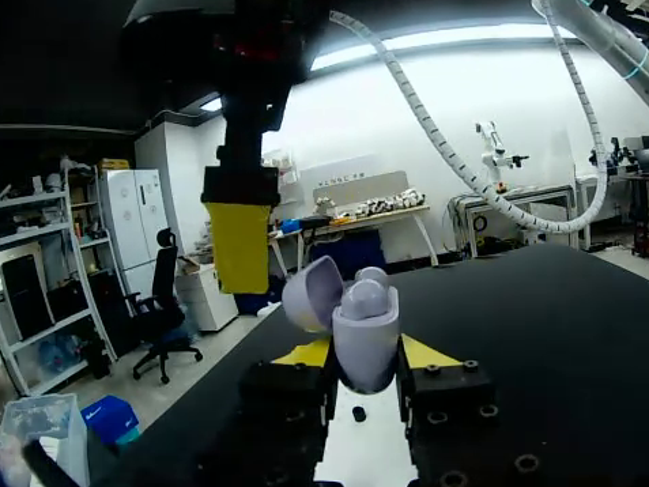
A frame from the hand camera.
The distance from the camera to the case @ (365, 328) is 0.1 m.
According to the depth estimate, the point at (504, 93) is 2.3 m from the camera.
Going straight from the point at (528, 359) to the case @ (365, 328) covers 0.3 m.
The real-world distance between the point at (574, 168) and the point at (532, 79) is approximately 1.2 m.
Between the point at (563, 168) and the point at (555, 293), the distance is 2.7 m.
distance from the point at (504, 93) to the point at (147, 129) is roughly 4.5 m
